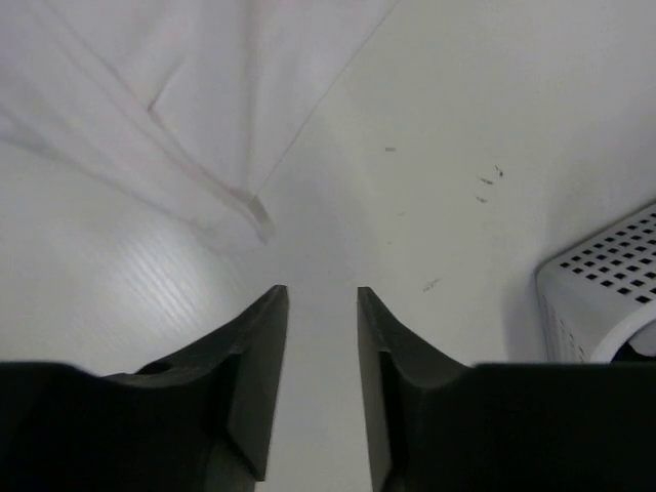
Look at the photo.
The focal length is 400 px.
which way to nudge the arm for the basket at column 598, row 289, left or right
right

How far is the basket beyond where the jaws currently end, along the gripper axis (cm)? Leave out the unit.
7.1

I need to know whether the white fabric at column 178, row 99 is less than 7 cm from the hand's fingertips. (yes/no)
no

